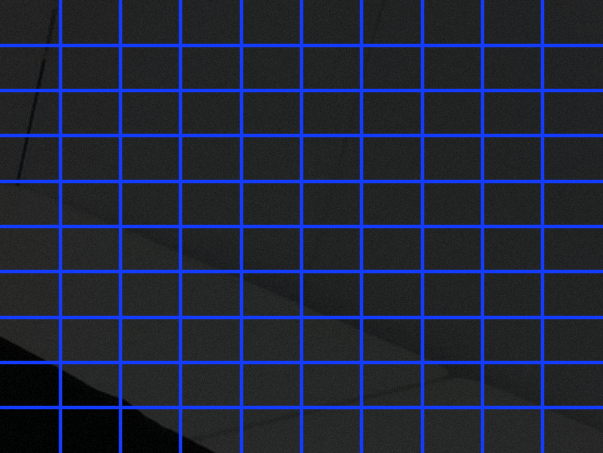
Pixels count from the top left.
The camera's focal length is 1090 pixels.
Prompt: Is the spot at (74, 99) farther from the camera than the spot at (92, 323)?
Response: Yes.

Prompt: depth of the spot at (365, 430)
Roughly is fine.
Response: 734 mm.

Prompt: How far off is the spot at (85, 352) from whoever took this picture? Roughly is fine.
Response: 729 mm.

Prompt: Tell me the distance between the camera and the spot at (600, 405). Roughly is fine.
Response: 900 mm.

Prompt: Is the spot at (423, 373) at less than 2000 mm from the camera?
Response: Yes.

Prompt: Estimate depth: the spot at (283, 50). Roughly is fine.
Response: 1045 mm.

